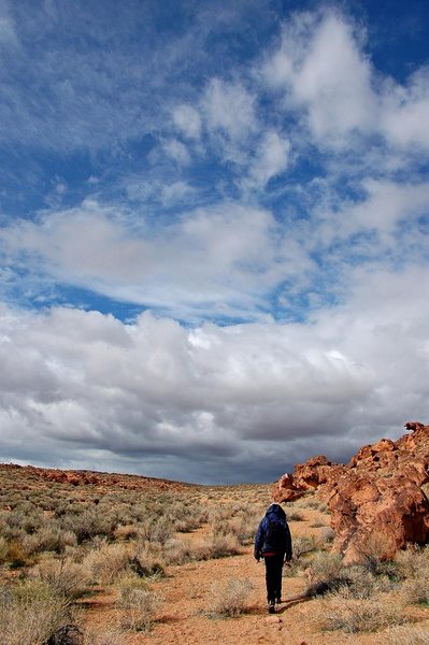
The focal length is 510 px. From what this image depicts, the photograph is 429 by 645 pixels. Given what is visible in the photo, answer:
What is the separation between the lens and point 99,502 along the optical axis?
1441 inches

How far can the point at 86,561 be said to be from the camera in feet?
48.2

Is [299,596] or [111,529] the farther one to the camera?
[111,529]

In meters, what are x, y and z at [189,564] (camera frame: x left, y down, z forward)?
(0.81, 7.92, 16.66)

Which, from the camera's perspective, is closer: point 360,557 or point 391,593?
point 391,593

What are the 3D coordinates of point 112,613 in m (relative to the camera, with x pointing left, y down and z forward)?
(2.12, 6.05, 10.61)

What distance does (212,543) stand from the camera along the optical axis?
18484 millimetres

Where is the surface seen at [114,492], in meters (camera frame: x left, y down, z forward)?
(9.53, 16.24, 48.59)

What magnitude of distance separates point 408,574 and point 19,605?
27.0ft

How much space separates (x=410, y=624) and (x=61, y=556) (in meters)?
12.0

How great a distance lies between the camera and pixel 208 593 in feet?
40.8

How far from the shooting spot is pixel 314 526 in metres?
24.1

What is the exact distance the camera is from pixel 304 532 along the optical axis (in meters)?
22.5

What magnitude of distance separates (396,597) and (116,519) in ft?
60.6

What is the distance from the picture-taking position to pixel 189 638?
9219 mm

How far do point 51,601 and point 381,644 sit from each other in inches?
199

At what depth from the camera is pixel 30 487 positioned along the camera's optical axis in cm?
4556

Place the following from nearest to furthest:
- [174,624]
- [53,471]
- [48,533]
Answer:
[174,624]
[48,533]
[53,471]

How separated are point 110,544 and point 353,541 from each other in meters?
9.97

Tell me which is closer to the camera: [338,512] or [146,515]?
[338,512]

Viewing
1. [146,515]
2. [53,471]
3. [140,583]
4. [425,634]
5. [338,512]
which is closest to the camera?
[425,634]

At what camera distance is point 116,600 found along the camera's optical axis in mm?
11211

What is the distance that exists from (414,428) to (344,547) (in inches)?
1321
